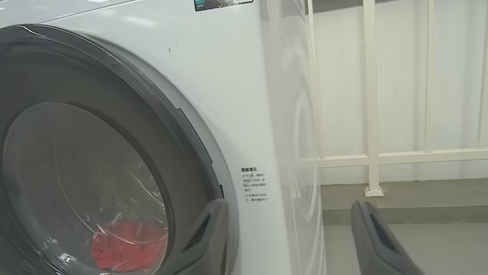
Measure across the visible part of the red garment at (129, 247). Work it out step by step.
True span ≈ 9.2 cm
Edges: (129, 221), (129, 271)
Span in the image = 271 - 221 = 50 px
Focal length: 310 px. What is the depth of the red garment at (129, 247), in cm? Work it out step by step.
Distance from the camera = focal length · true span / span in the image = 310 · 9.2 / 50 = 57.0 cm
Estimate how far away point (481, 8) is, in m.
1.087
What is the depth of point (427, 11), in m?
1.105
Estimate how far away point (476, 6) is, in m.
1.090
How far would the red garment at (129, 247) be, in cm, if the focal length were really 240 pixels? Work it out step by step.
Distance from the camera = focal length · true span / span in the image = 240 · 9.2 / 50 = 44.2 cm
